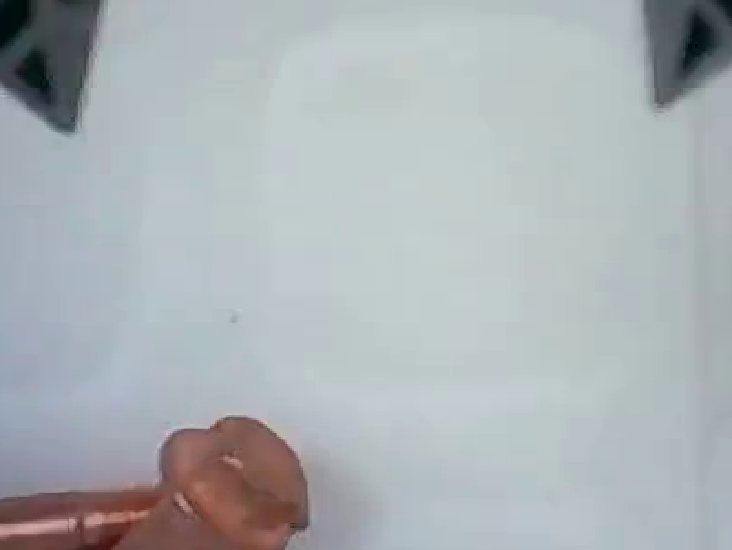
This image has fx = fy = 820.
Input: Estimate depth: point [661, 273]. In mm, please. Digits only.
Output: 246
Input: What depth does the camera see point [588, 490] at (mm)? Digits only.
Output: 239
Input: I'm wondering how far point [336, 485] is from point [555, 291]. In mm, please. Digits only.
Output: 87
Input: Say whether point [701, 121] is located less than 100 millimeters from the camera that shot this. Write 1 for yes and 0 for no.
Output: 0
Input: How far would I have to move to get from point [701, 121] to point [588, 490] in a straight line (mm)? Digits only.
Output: 116
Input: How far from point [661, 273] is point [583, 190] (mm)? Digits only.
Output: 33
